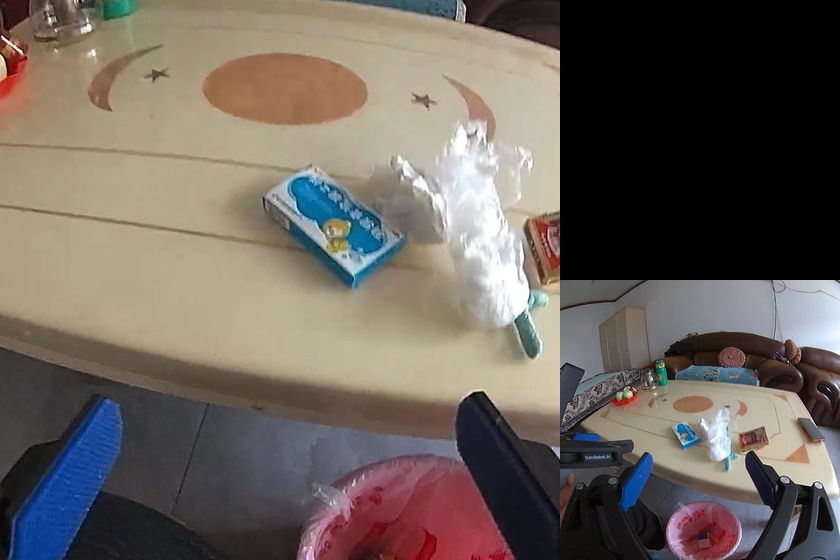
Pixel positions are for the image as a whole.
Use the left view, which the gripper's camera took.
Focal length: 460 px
> Depth comparison between the blue carton near (334, 226) and the point at (479, 89): which is farther?
the point at (479, 89)
> how much deeper in the frame is the teal handle near (527, 334) than the point at (553, 469)
9.6 in
> What's the distance between the point at (553, 469) and the teal handle near (527, 334)?
11.1 in
> Need depth of the point at (25, 172) from the camera.
17.5 in
> Camera-to-cream table near (144, 219) range?
15.8 in
> What's the straight distance from the blue carton near (334, 226) over to the cream table near (144, 219)?
6.7 in
> Which one is more distant from the lens: the point at (149, 449) or the point at (383, 272)?
the point at (149, 449)
